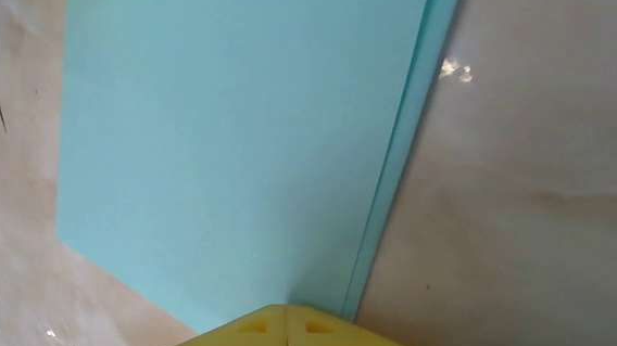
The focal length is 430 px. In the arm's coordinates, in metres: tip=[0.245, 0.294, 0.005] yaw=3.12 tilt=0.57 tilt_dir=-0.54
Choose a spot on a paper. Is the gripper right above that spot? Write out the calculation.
Paper: at (236, 69)
Going straight down, the gripper lands at: (291, 327)
Gap right in the picture ≈ -0.011 m
Gap up in the picture ≈ 0.055 m
Picture right, in the arm's axes = (cos(yaw), sin(yaw)) = (cos(3.12), sin(3.12)) = (-1.000, 0.022)
Picture up, in the arm's axes = (-sin(yaw), cos(yaw)) = (-0.022, -1.000)
Move = gap right * picture right + gap up * picture up = -0.011 * (-1.000, 0.022) + 0.055 * (-0.022, -1.000) = (0.010, -0.055) m
Target = tip + move = (0.245, 0.294) + (0.010, -0.055) = (0.255, 0.239) m
Length of the move = sqrt(0.010^2 + (-0.055)^2) = 0.056 m
Lined up (within 0.02 m)? 0.056 >= 0.02, so no
